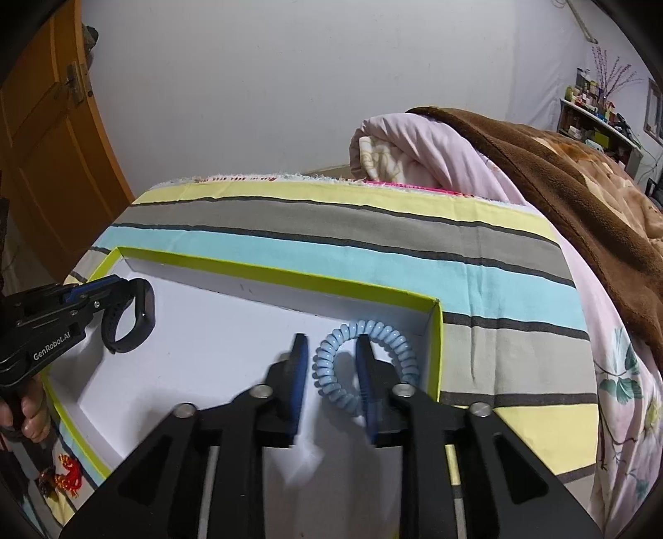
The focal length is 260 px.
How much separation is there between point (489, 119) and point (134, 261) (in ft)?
2.12

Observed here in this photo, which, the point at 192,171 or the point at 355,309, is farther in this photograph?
the point at 192,171

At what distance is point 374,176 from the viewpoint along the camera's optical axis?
47.3 cm

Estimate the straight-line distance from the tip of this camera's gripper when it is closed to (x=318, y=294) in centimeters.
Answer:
3.2

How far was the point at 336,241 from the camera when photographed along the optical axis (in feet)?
0.66

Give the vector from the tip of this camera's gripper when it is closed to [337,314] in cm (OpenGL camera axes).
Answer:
(0.4, 1.5, -2.0)

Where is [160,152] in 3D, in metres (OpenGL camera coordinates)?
(-0.806, 0.598, -0.908)

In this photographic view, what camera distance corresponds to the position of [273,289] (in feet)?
0.50

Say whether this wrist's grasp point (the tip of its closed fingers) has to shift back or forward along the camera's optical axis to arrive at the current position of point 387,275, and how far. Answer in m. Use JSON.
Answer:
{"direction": "forward", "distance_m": 0.044}

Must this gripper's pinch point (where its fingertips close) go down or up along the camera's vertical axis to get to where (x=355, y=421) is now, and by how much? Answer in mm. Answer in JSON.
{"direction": "down", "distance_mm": 35}

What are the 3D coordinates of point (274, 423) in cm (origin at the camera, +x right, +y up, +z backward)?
(-1.7, -4.4, -6.7)

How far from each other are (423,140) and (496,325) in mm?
365

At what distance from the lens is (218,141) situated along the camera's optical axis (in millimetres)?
963

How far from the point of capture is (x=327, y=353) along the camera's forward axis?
0.14m

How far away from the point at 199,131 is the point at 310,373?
3.913 feet

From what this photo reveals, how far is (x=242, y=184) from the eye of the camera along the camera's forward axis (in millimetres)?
282

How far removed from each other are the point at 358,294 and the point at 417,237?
9.2cm

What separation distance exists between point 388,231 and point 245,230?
0.13 meters

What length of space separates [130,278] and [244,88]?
101.8 centimetres

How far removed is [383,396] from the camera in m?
0.08

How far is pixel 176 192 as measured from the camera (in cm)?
30.5

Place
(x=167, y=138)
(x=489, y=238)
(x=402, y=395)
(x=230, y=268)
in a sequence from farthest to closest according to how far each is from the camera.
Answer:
(x=167, y=138) → (x=489, y=238) → (x=230, y=268) → (x=402, y=395)

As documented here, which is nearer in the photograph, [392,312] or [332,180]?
[392,312]

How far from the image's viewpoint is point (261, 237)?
0.21 m

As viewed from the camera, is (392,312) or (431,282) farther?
(431,282)

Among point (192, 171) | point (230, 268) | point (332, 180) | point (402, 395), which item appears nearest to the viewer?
point (402, 395)

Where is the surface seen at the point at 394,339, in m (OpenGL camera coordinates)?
(0.035, -0.033, -0.133)
